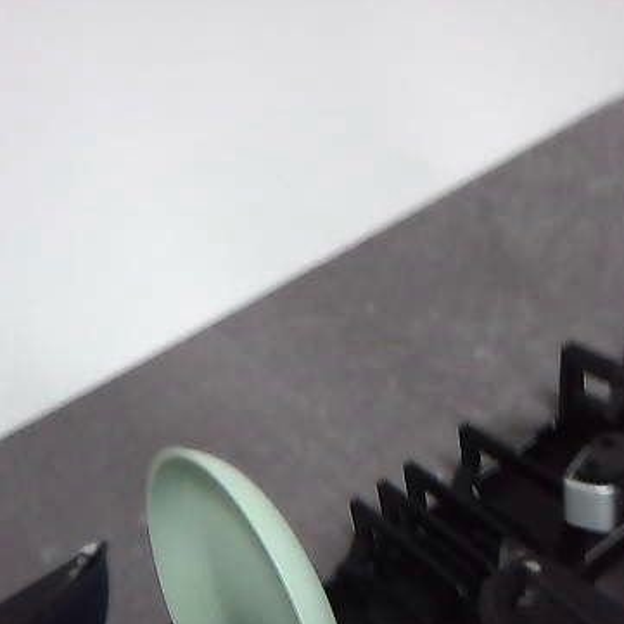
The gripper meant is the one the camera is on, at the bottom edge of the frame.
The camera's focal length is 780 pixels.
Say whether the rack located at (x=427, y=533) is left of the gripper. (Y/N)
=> N
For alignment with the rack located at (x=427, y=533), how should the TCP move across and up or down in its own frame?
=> right 76mm, down 170mm
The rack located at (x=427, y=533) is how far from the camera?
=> 485mm
